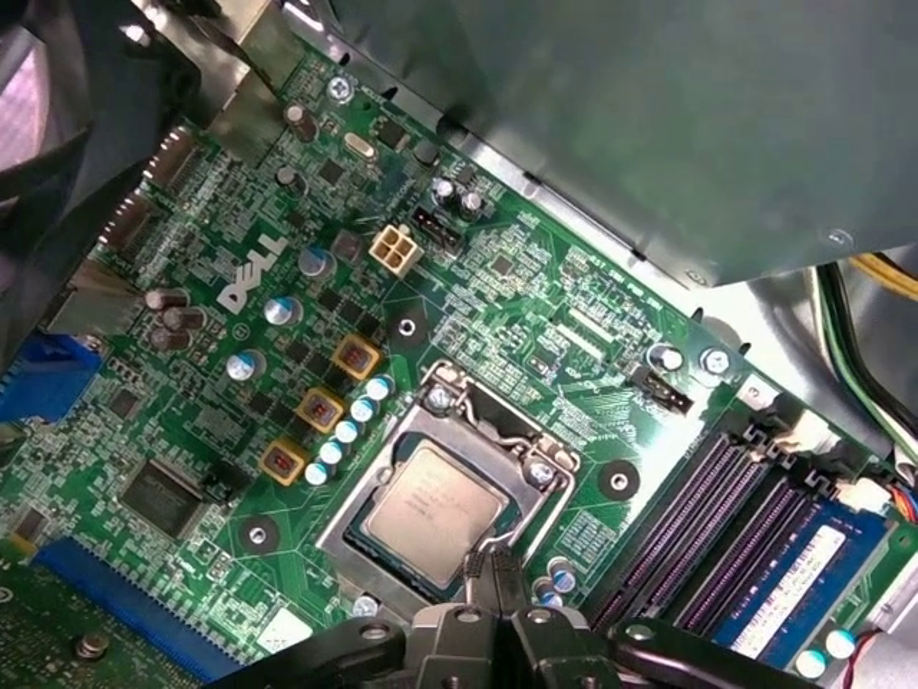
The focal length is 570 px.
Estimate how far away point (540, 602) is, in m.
0.163
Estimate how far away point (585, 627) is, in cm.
10.8
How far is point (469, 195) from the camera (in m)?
0.154
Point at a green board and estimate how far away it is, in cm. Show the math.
Position in the image: (527, 307)
Edges: (206, 634), (518, 196)
Size in pixels = sqrt((518 - 206)**2 + (634 - 196)**2) = 538 px
True size ~ 16.0 cm
Distance = focal length * true size / size in pixels = 570 * 16.0 / 538 = 17.0 cm
